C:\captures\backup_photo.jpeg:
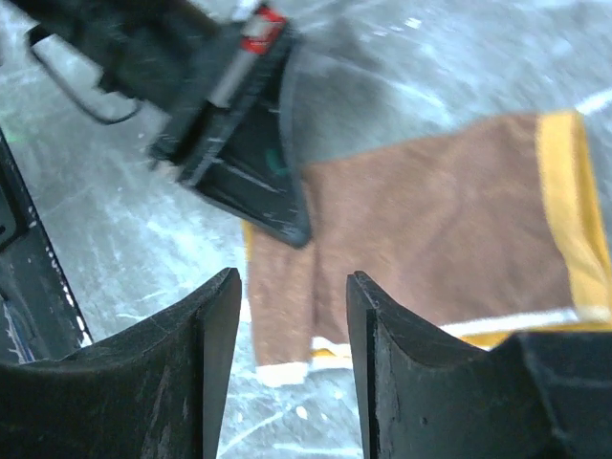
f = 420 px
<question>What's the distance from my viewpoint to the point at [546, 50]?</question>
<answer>0.236 m</answer>
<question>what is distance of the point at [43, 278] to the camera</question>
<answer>0.344 m</answer>
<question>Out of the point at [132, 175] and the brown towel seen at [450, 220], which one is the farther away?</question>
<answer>The point at [132, 175]</answer>
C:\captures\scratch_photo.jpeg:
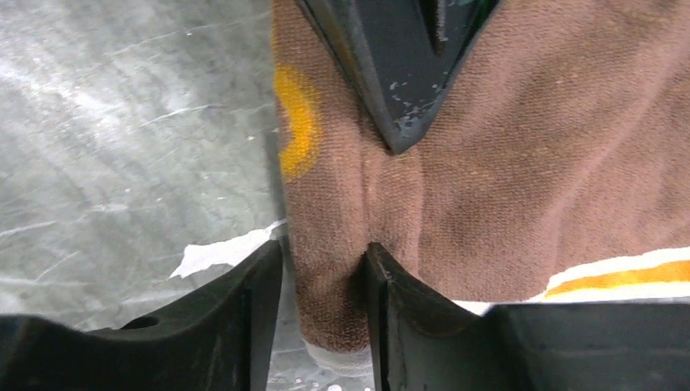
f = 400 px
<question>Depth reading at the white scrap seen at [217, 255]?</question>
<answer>0.148 m</answer>
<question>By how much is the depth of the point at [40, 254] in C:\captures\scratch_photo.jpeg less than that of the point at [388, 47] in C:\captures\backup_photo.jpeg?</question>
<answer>0.129 m</answer>
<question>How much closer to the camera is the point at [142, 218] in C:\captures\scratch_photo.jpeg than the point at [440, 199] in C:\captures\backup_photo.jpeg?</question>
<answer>0.097 m</answer>
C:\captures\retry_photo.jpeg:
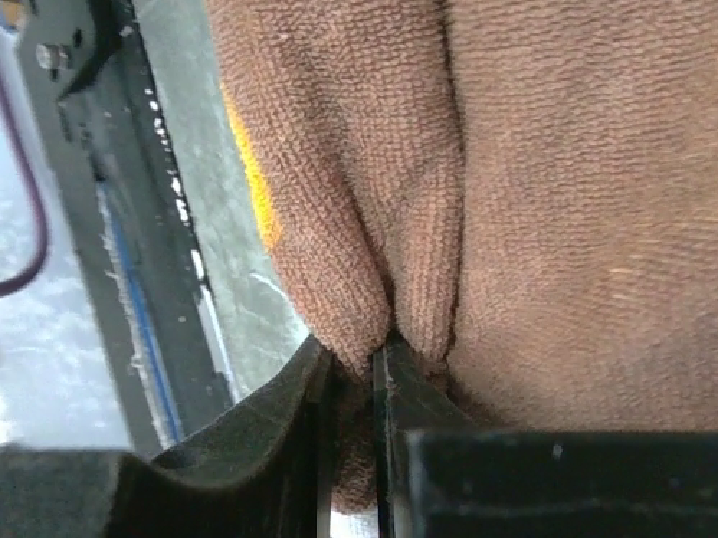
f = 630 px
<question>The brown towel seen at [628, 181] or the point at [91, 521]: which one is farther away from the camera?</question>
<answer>The brown towel seen at [628, 181]</answer>
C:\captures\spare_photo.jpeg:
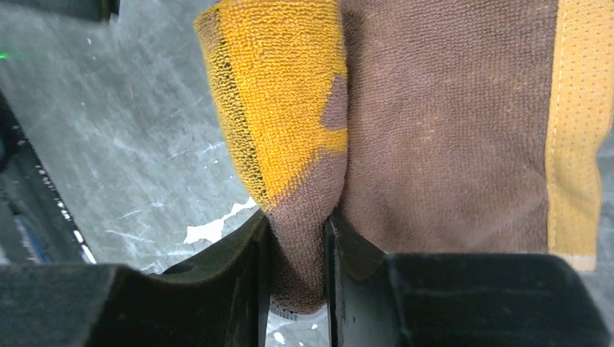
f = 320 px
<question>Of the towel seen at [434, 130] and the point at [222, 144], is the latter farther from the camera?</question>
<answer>Yes</answer>
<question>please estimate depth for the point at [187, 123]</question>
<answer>0.193 m</answer>
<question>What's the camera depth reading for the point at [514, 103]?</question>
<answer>0.111 m</answer>
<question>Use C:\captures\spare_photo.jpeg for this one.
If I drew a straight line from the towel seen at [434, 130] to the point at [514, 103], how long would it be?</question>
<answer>0.028 m</answer>
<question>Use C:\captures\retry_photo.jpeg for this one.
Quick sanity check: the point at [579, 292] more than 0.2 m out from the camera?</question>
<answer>No</answer>
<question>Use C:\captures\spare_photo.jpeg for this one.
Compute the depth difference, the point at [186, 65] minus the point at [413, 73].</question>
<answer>0.063 m</answer>
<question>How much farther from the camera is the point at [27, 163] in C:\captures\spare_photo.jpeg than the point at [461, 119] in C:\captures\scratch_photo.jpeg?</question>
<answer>0.126 m</answer>
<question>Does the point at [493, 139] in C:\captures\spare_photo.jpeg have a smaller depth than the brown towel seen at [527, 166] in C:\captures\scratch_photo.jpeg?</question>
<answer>Yes</answer>
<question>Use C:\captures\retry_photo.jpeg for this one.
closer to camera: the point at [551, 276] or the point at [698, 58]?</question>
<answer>The point at [698, 58]</answer>
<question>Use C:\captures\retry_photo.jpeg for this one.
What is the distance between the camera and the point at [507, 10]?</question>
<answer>0.100 m</answer>
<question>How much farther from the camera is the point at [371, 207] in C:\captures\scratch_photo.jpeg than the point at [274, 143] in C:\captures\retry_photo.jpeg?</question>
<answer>0.028 m</answer>
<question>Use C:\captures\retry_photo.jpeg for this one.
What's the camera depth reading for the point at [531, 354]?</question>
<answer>0.114 m</answer>
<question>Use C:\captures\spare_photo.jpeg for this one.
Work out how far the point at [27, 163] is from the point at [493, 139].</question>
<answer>0.346 m</answer>
